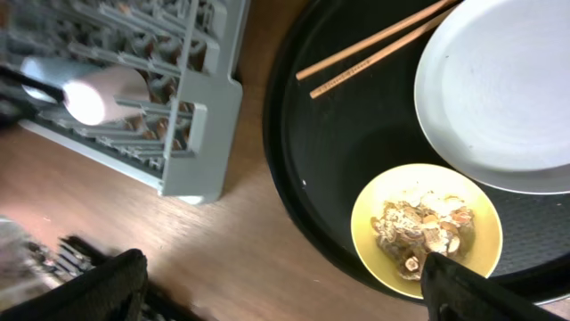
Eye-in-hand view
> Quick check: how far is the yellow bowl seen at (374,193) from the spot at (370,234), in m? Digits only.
0.045
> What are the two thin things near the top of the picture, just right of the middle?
A pair of wooden chopsticks.
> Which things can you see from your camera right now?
I can see a grey rack with a cup in it, a black tray, a pair of chopsticks, a white plate and a yellow bowl with food scraps in it.
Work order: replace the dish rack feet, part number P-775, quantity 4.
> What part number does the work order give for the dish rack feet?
The part number is P-775.
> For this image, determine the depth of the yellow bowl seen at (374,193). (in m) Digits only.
0.286
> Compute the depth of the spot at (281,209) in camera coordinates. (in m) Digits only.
0.367
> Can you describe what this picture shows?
A wooden surface is seen from above, with a grey rack on the left and a round black tray on the right holding tableware, including a bowl with leftover bits in it.
